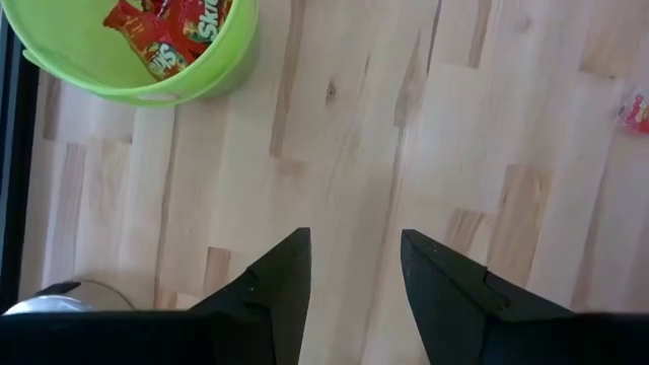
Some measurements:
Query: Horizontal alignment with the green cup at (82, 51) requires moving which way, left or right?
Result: left
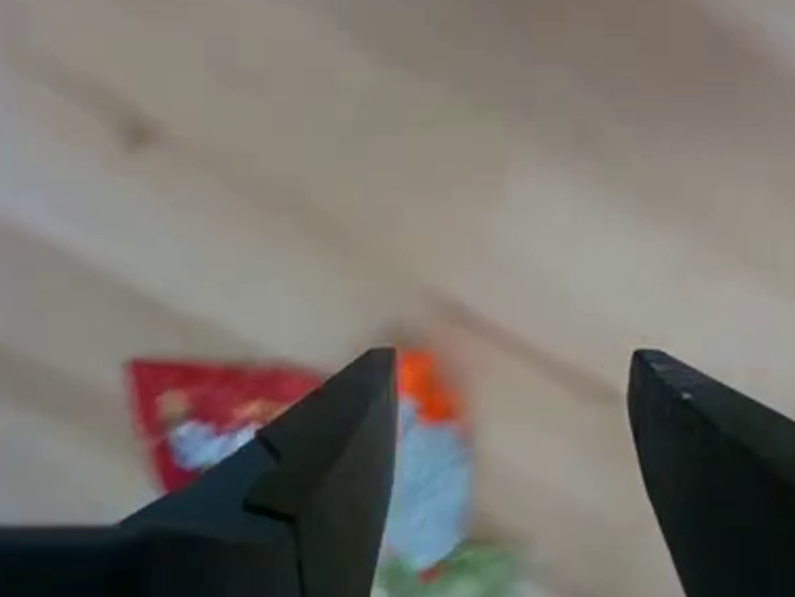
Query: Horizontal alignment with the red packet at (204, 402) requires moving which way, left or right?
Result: left
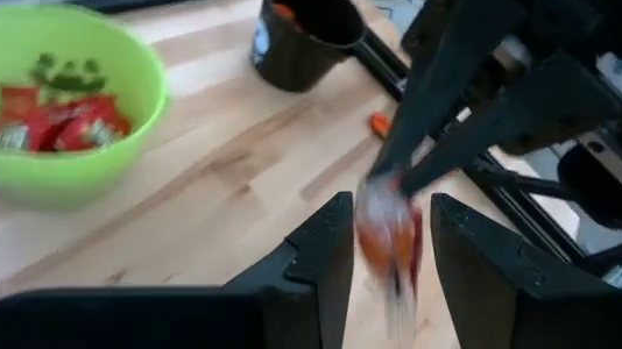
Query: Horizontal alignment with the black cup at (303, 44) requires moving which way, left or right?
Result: left
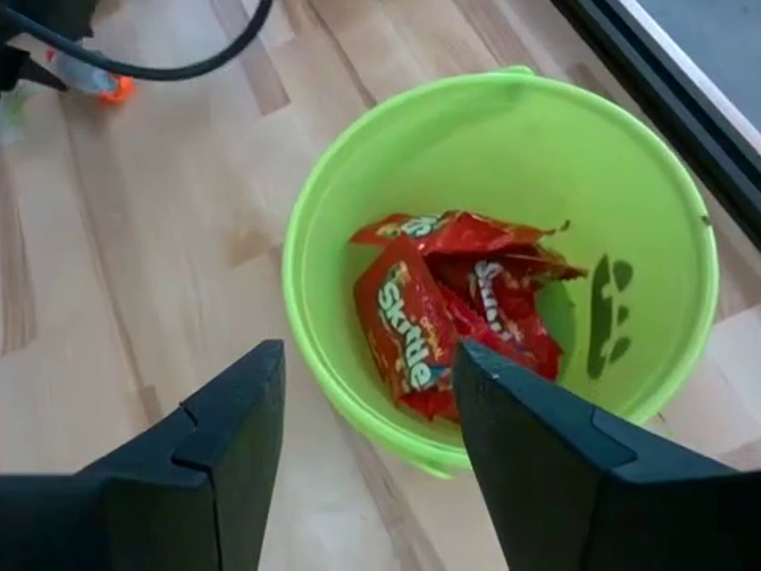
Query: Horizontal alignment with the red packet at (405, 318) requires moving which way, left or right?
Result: right
